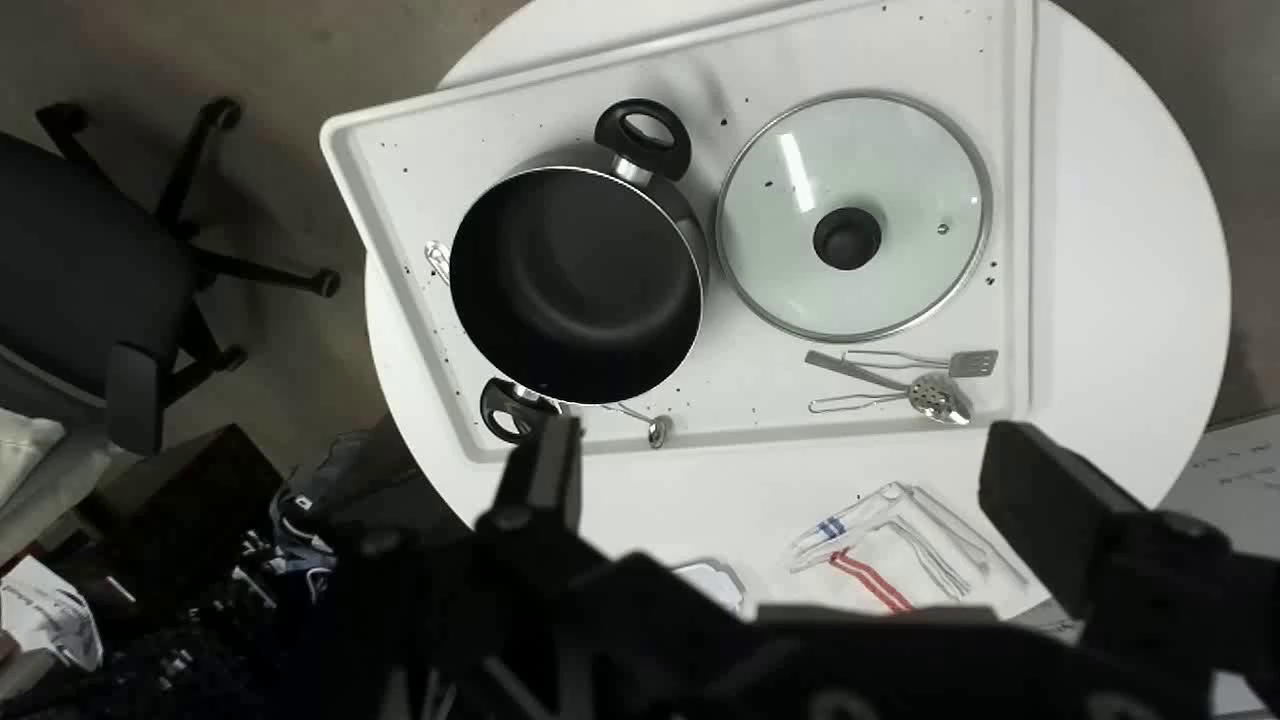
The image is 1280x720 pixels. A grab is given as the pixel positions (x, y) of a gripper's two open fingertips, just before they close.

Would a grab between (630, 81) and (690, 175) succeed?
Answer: Yes

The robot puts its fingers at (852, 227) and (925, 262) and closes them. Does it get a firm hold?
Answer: No

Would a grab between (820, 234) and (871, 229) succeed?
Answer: No

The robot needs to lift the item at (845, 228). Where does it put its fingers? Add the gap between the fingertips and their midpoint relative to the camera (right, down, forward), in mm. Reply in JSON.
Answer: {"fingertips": [[802, 236], [890, 227]], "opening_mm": 78, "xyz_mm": [187, -120, 673]}

